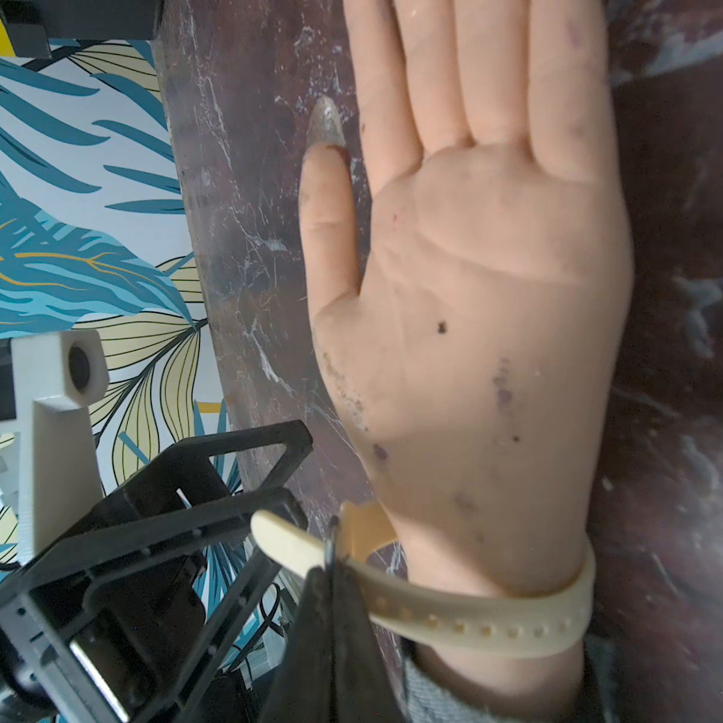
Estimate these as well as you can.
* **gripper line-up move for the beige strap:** right 1.5 inches / down 0.0 inches
